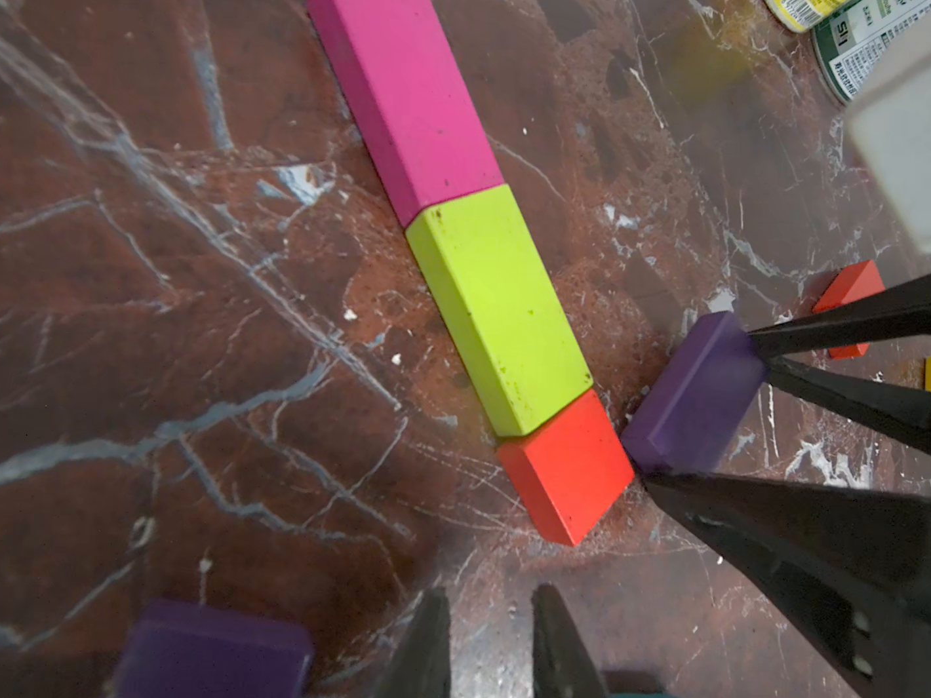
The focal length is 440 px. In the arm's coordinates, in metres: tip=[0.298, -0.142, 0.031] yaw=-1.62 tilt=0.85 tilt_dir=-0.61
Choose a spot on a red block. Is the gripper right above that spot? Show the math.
Red block: at (569, 470)
Going straight down, the gripper lands at: (449, 588)
Offset right in the image ≈ 0.028 m
Offset up in the image ≈ 0.027 m
Image right, in the arm's axes = (cos(yaw), sin(yaw)) = (cos(-1.62), sin(-1.62)) = (-0.049, -0.999)
Image up, in the arm's axes = (-sin(yaw), cos(yaw)) = (0.999, -0.049)
Move = offset right * image right + offset up * image up = 0.028 * (-0.049, -0.999) + 0.027 * (0.999, -0.049) = (0.026, -0.029) m
Target = tip + move = (0.298, -0.142) + (0.026, -0.029) = (0.324, -0.171) m
Length of the move = sqrt(0.026^2 + (-0.029)^2) = 0.039 m
Lined up (within 0.02 m)? 0.039 >= 0.02, so no
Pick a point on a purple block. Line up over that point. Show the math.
Purple block: at (692, 394)
Going straight down, the gripper lands at: (449, 588)
Offset right in the image ≈ 0.079 m
Offset up in the image ≈ 0.049 m
Image right, in the arm's axes = (cos(yaw), sin(yaw)) = (cos(-1.62), sin(-1.62)) = (-0.049, -0.999)
Image up, in the arm's axes = (-sin(yaw), cos(yaw)) = (0.999, -0.049)
Move = offset right * image right + offset up * image up = 0.079 * (-0.049, -0.999) + 0.049 * (0.999, -0.049) = (0.045, -0.081) m
Target = tip + move = (0.298, -0.142) + (0.045, -0.081) = (0.343, -0.223) m
Length of the move = sqrt(0.045^2 + (-0.081)^2) = 0.093 m
Already lined up (within 0.02 m)? 0.093 >= 0.02, so no
